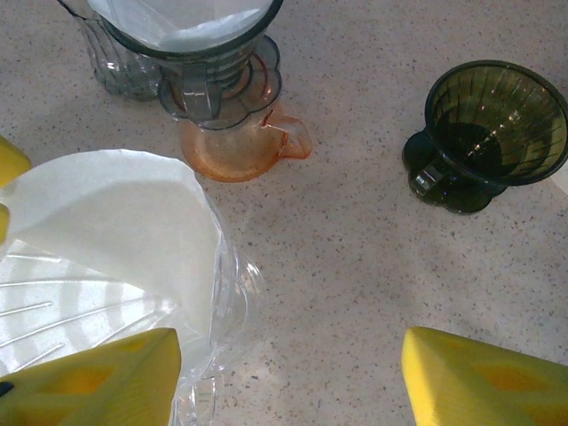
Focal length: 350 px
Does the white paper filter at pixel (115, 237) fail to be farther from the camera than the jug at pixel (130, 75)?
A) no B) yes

B

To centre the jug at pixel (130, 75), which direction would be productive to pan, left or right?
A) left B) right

A

